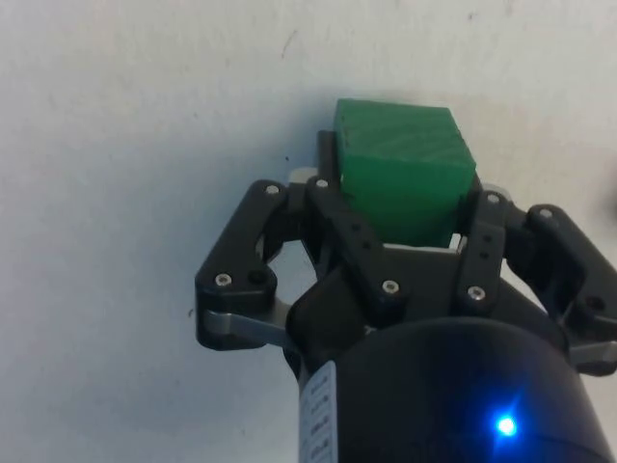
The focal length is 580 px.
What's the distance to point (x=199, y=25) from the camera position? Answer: approx. 266 millimetres
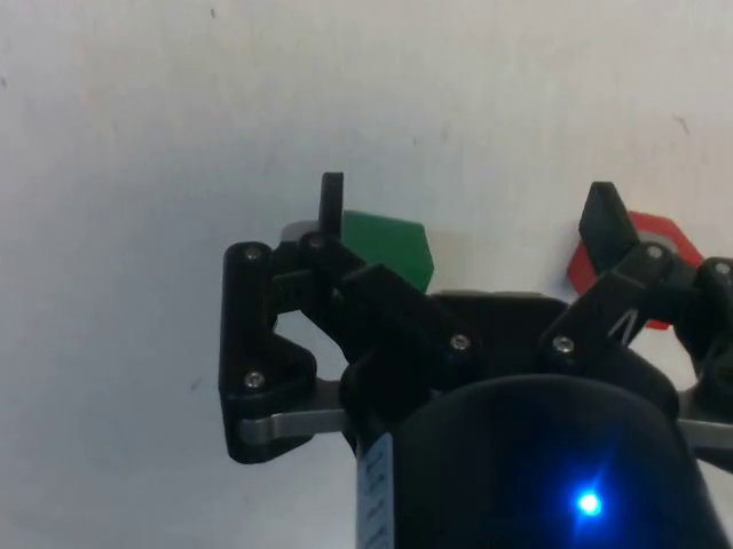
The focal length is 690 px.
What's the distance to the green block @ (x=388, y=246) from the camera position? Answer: approx. 387 millimetres
